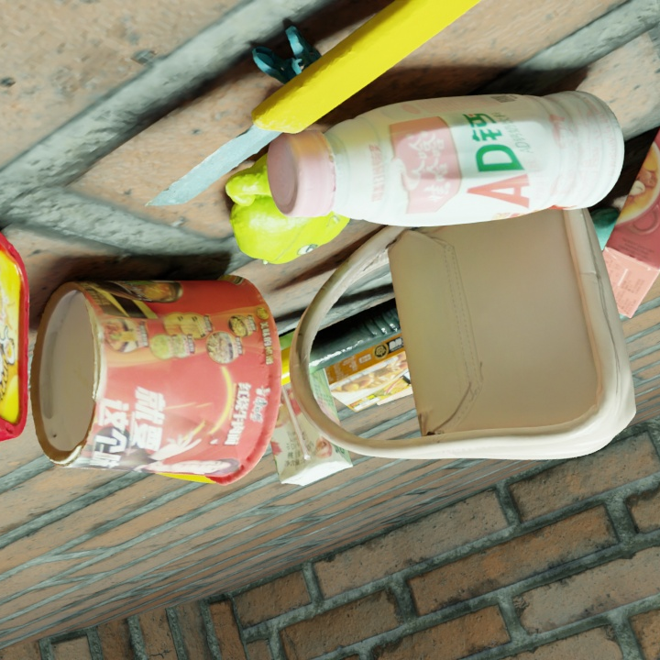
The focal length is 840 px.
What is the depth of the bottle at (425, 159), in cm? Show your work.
Edge pixels: (268, 175), (625, 148)
Actual size ≈ 19.0 cm
Apparent size = √((625 - 268)² + (175 - 148)²) = 358 px
Distance = focal length · actual size / apparent size = 840 · 19.0 / 358 = 44.6 cm
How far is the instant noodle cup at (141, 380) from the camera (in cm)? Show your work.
Edge pixels: (31, 380), (281, 380)
Actual size ≈ 15.4 cm
Apparent size = 281 - 31 = 250 px
Distance = focal length · actual size / apparent size = 840 · 15.4 / 250 = 51.7 cm
